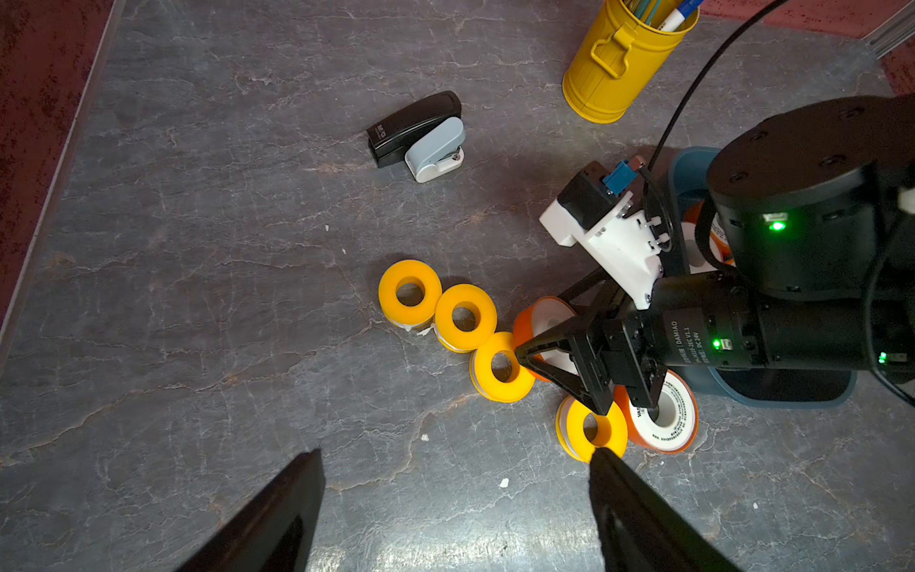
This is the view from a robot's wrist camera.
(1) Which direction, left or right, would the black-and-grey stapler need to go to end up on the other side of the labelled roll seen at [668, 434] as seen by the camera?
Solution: Right
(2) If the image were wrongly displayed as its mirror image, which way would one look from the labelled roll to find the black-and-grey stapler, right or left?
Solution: Right
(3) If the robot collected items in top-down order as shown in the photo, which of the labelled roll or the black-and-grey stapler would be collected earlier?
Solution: The black-and-grey stapler
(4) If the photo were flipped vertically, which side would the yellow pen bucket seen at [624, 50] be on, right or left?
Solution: Right
